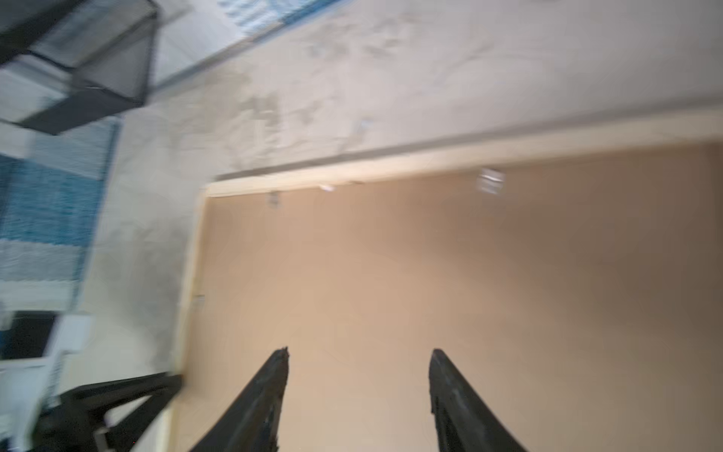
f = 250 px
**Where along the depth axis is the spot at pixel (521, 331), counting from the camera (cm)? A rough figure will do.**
Maybe 16 cm.

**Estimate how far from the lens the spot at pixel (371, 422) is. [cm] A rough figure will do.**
Looks like 19 cm.

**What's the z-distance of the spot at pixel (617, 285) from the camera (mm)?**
Roughly 141 mm.

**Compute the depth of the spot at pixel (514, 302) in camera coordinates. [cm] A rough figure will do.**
Roughly 16 cm.

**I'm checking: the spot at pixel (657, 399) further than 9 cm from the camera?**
Yes.

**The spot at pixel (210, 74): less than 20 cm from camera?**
No.

